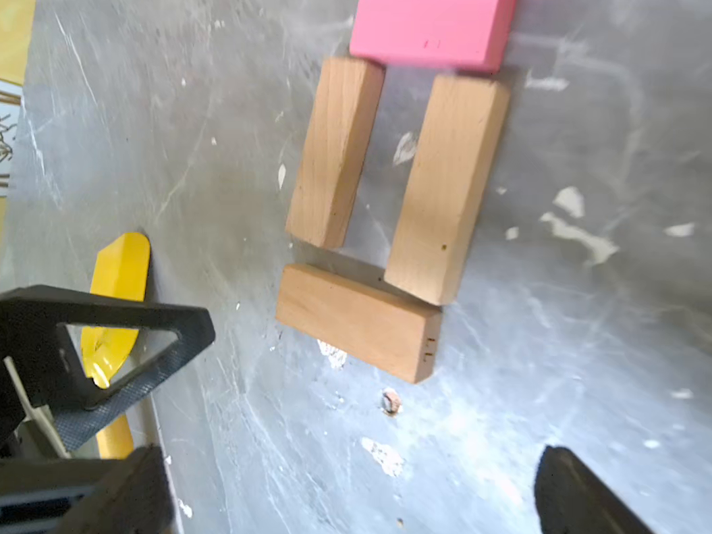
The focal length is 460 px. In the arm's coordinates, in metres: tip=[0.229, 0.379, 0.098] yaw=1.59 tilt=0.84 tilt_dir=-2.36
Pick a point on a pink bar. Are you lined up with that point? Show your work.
Pink bar: at (428, 19)
Going straight down, the gripper lands at: (489, 386)
Error right in the picture ≈ -0.012 m
Error up in the picture ≈ 0.122 m
Picture right, in the arm's axes = (cos(yaw), sin(yaw)) = (cos(1.59), sin(1.59)) = (-0.019, 1.000)
Picture up, in the arm's axes = (-sin(yaw), cos(yaw)) = (-1.000, -0.019)
Move = error right · picture right + error up · picture up = -0.012 · (-0.019, 1.000) + 0.122 · (-1.000, -0.019) = (-0.122, -0.014) m
Target = tip + move = (0.229, 0.379) + (-0.122, -0.014) = (0.107, 0.365) m
Length of the move = √((-0.122)² + (-0.014)²) = 0.123 m
Lined up (within 0.02 m)? 0.123 ≥ 0.02, so no
